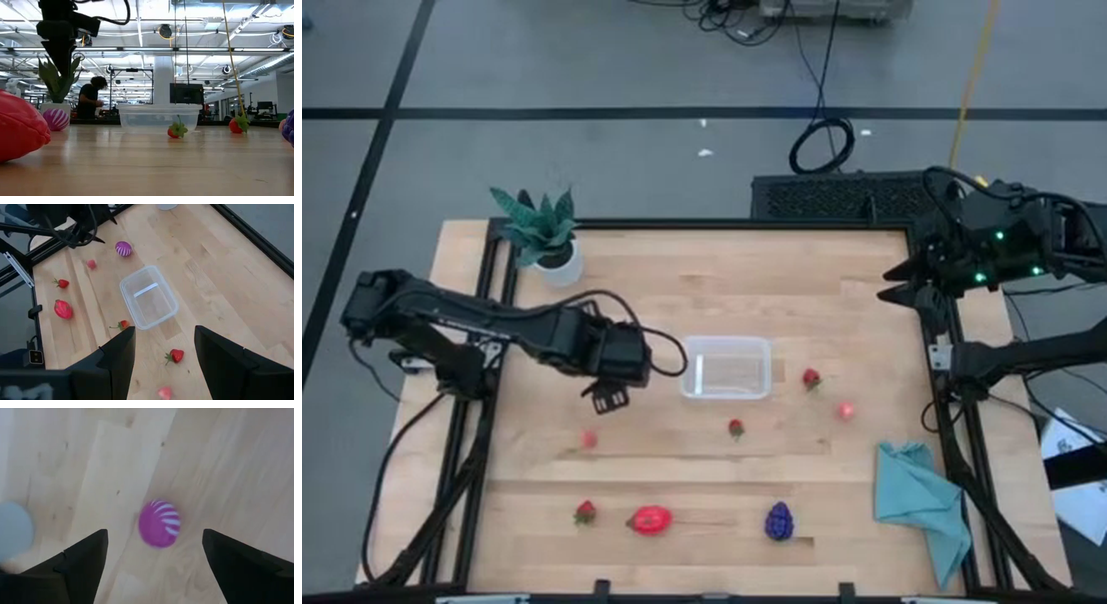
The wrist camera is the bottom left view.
lateral offset of the magenta ball at pixel (159, 523) from the gripper fingers? Tell me briefly. Just about 1.0 centimetres to the right.
How far forward until the jaws are level with the magenta ball at pixel (159, 523)? Tell me briefly. Something like 7.3 centimetres.
